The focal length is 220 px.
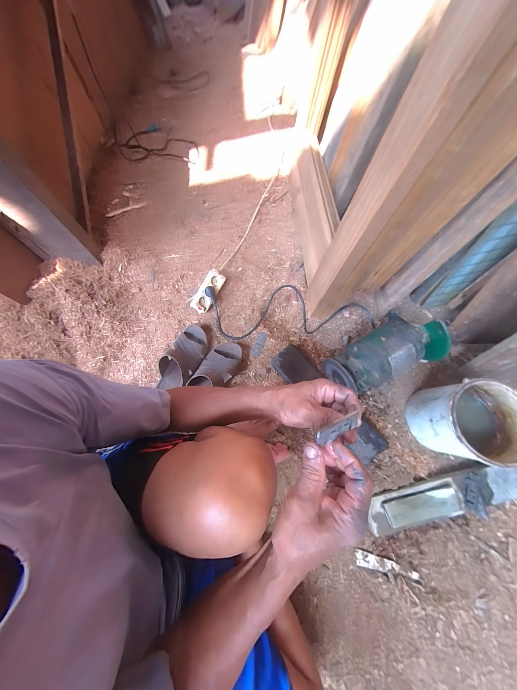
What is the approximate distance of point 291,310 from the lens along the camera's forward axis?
2.606 feet

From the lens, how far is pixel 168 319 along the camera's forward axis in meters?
0.83

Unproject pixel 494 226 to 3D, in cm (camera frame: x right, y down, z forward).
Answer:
(53.9, -27.0, 51.2)

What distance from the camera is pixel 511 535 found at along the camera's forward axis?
0.56m

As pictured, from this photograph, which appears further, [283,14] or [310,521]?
[283,14]

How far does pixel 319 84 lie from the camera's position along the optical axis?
28.30 inches

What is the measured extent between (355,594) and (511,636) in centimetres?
34.2

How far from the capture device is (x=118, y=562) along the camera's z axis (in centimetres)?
23.9

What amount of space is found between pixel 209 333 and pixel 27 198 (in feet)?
2.13

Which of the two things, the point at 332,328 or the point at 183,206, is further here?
the point at 183,206

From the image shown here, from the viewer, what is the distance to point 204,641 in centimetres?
24.1

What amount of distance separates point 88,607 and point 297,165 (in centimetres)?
117.7

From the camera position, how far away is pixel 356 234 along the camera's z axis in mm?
479

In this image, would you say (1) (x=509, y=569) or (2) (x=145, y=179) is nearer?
(1) (x=509, y=569)

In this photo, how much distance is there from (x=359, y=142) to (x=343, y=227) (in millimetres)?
297

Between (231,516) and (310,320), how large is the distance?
63.7 centimetres

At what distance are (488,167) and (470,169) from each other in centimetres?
2.7

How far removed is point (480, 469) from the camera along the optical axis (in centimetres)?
57.8

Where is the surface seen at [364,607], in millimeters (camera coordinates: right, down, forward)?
(242, 601, 515)

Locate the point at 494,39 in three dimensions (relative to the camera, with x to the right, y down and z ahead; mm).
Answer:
(246, -318, 234)

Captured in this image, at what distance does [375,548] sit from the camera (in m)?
0.55

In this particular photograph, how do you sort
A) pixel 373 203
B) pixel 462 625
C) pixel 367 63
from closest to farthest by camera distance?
1. pixel 373 203
2. pixel 462 625
3. pixel 367 63

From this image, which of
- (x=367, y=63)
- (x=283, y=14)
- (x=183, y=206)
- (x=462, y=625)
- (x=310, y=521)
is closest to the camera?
(x=310, y=521)
